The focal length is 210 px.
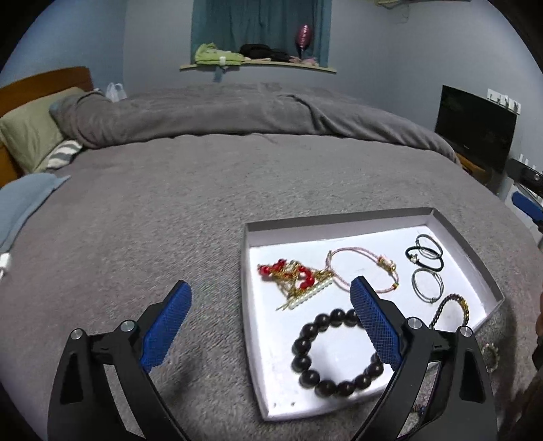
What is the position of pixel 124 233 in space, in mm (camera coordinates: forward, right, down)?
(248, -213, 14)

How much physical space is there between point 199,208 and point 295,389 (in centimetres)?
26.7

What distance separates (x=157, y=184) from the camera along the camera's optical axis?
35.7 centimetres

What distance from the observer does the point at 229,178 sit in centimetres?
37.7

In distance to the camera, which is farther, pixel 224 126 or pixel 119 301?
pixel 224 126

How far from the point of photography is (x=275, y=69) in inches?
67.03

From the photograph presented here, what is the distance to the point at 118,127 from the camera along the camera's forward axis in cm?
56.2

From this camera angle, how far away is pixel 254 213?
0.297m

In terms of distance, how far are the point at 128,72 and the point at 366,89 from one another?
2.639 metres

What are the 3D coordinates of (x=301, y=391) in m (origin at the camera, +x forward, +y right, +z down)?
(0.121, 0.023, 0.129)

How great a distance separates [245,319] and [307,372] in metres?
0.065

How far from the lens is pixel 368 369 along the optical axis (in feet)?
0.411

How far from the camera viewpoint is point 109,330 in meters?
0.140

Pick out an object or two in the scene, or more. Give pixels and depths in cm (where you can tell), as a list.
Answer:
- black round-bead bracelet [305, 343]
- grey blanket-covered bed [204, 204]: 31.0 cm
- silver ring bangle [428, 285]
- shallow white cardboard tray [339, 217]: 24.2 cm
- pink cord bracelet [360, 253]

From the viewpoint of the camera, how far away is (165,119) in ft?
1.896

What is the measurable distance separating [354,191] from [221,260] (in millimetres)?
258

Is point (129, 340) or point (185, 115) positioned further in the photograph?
point (185, 115)

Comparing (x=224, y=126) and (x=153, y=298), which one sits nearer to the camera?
(x=153, y=298)
